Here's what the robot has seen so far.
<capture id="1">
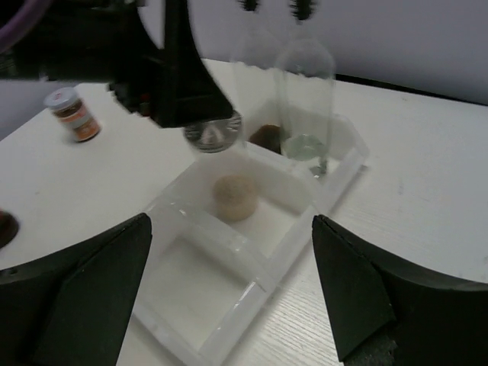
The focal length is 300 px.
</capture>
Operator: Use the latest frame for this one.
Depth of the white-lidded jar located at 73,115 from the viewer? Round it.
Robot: about 58 centimeters
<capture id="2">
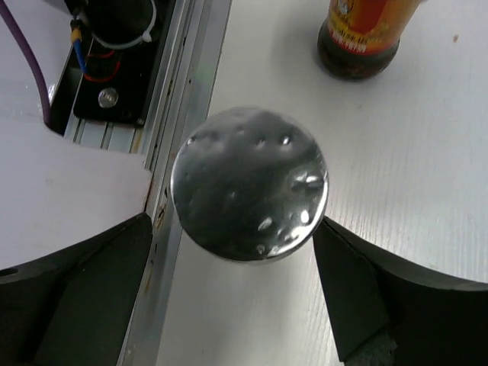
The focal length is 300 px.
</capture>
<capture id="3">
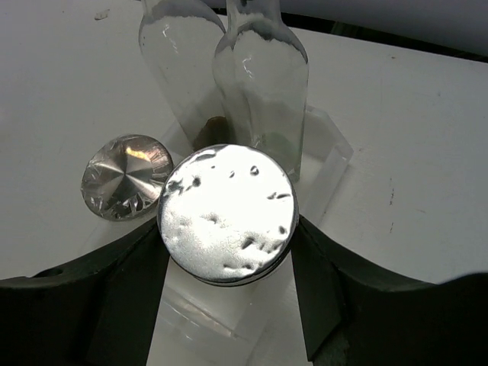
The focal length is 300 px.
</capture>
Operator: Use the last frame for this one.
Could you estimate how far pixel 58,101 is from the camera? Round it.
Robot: about 47 centimeters
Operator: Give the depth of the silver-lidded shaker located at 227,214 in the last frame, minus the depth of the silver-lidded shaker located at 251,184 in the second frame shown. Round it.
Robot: 2 centimeters
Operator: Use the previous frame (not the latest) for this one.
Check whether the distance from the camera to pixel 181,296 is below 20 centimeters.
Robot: nope
